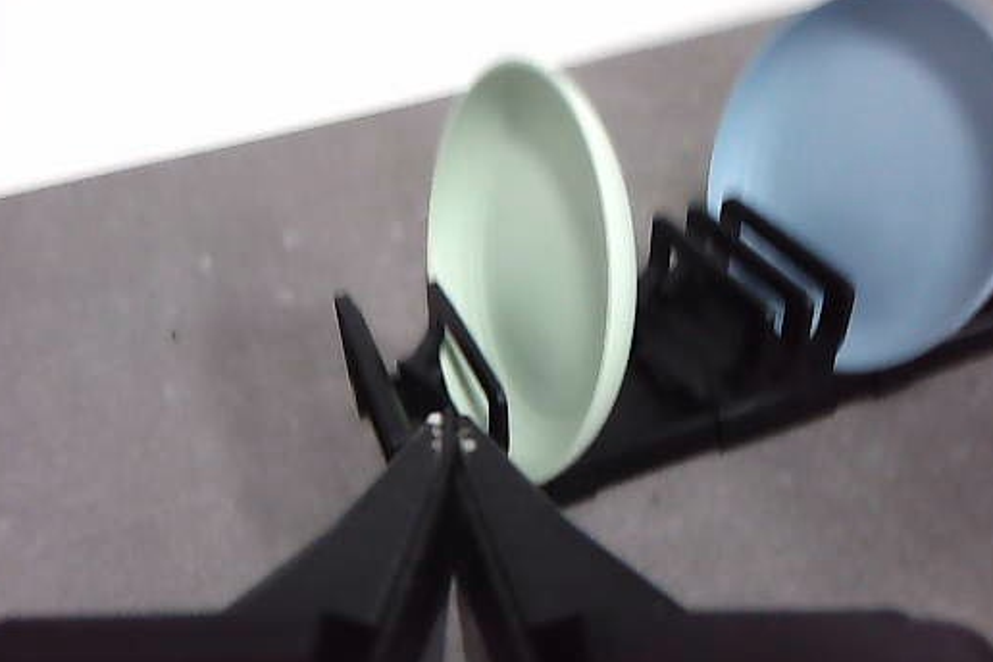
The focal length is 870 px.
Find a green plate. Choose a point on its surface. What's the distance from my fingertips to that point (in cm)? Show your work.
Where the fingertips would meet: at (450, 445), depth ~ 13.3 cm
Green plate: at (534, 256), depth ~ 44.0 cm
Ahead = object depth - fingertip depth = 44.0 - 13.3 = 30.7 cm
Right of the fingertips ~ 4.2 cm
Down from the fingertips ~ -3.3 cm
Straight-line distance = sqrt(ahead**2 + right**2 + down**2) = sqrt(30.7**2 + 4.2**2 + (-3.3)**2) = 31.2 cm
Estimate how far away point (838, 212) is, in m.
0.491
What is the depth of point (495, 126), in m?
0.455
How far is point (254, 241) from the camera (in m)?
0.661
